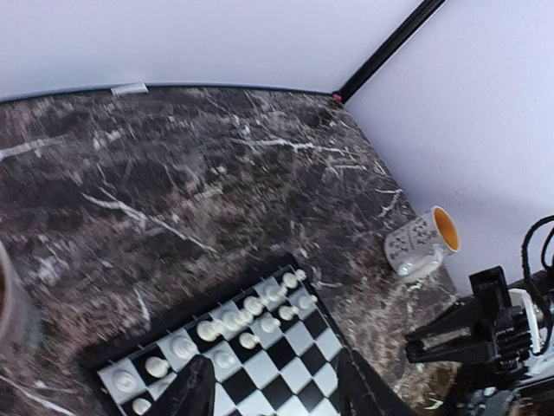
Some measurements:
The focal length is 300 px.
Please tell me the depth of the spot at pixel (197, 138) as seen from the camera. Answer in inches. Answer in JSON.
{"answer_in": 16.6}
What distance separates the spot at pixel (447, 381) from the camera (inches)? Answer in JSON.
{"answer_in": 17.2}
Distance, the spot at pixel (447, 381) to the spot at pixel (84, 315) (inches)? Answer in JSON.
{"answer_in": 24.0}
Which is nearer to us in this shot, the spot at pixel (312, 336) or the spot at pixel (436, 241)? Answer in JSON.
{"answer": "spot at pixel (312, 336)"}
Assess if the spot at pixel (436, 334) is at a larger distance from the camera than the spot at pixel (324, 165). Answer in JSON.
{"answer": false}
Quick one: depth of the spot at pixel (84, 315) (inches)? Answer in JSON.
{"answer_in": 9.2}
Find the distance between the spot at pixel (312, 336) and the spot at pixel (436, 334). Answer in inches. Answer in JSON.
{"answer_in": 6.1}
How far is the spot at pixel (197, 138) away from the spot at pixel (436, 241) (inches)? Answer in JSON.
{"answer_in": 15.8}
